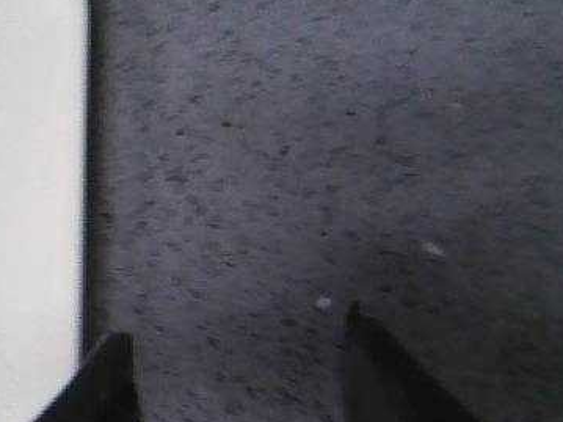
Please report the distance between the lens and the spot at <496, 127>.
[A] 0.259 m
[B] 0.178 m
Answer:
A
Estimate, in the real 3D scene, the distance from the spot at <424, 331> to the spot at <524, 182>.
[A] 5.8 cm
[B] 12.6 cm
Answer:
A
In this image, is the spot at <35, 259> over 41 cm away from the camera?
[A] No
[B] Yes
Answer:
A
